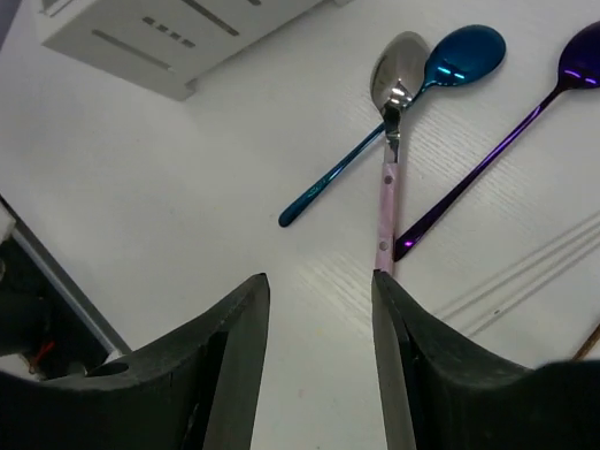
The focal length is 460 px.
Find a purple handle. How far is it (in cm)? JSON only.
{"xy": [414, 235], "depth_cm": 32.1}
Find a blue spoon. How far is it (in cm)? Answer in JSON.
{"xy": [472, 51], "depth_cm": 30.8}
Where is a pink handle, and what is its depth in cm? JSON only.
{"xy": [391, 169], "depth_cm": 33.0}
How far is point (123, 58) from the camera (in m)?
0.33
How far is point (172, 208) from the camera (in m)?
0.43
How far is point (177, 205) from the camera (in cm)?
42.8
